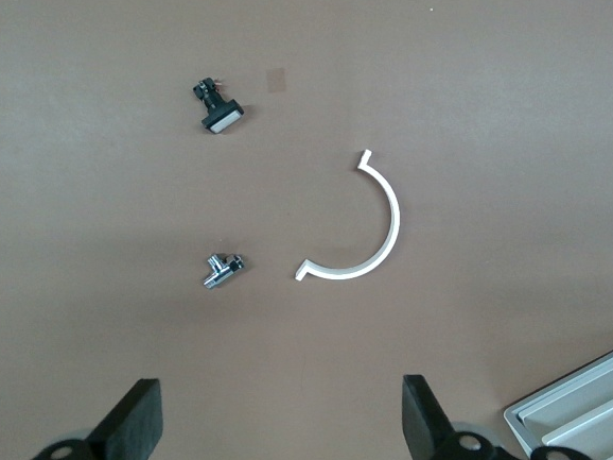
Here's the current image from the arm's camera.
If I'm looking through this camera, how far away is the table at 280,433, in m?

0.607 meters

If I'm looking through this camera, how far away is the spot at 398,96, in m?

0.531 meters

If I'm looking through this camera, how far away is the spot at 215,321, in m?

0.582 meters

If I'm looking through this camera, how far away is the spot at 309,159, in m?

0.546 meters

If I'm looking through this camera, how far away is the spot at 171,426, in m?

0.608 meters

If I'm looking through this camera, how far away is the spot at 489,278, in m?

0.565 meters

